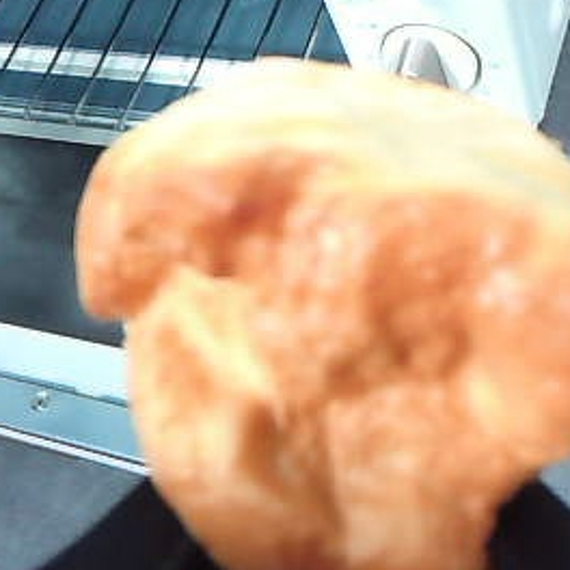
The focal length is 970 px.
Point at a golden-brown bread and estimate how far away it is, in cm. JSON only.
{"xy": [363, 277], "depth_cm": 7.4}
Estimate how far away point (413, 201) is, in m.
0.076
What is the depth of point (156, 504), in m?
0.092
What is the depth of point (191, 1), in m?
0.480
